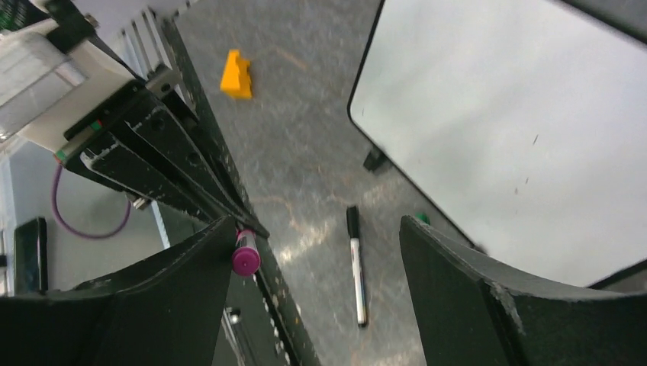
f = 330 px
Is `depth(the pink marker at 246,258) - depth(the orange half-round block at 236,81)` positive or negative?
negative

To bring the camera into contact with one of the pink marker at 246,258 or the orange half-round block at 236,81, which needs more travel?
the orange half-round block

